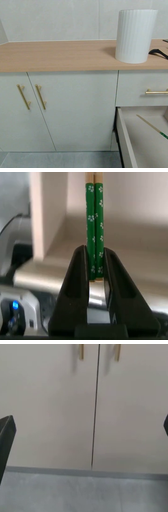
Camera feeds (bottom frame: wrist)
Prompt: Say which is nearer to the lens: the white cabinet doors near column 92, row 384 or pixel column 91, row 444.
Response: the white cabinet doors near column 92, row 384

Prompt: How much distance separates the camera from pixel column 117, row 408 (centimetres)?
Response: approx. 55.4 centimetres

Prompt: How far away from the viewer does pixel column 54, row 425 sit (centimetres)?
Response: approx. 60.2 centimetres

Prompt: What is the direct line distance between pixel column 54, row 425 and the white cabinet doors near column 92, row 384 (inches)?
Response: approx. 6.9 inches

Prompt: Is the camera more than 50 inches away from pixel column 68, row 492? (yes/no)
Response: no

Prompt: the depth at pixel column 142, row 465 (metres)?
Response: approx. 0.708 metres

